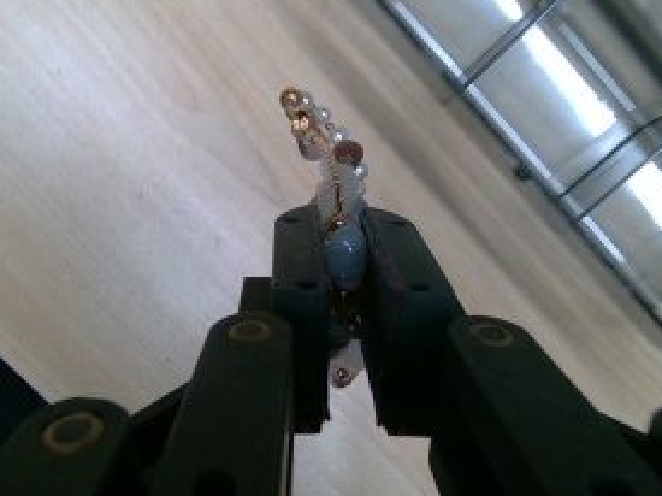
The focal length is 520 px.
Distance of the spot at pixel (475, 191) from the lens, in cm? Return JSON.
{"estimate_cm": 20}
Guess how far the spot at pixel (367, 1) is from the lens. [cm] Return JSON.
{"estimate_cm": 19}
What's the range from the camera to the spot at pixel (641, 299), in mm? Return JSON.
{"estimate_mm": 212}
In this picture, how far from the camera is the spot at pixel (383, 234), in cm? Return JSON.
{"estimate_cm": 10}
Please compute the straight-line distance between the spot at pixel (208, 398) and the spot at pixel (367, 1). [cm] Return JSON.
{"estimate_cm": 17}
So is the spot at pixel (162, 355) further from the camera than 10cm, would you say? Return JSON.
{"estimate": true}
